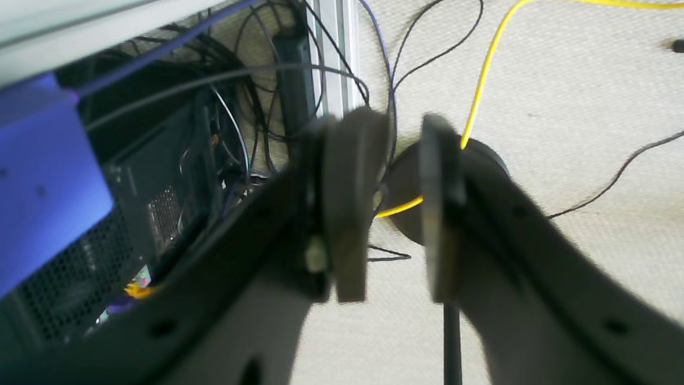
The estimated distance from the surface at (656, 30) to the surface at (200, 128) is 627 millimetres.
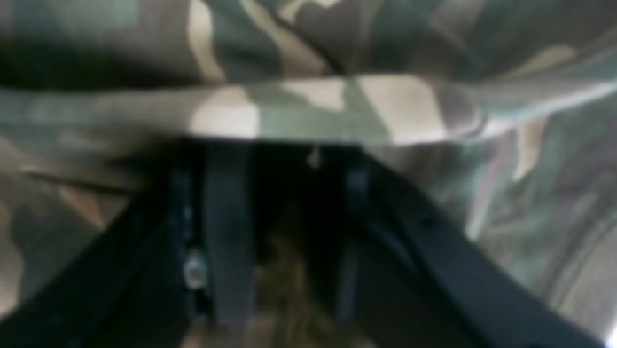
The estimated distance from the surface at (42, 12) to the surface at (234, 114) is 49 millimetres.
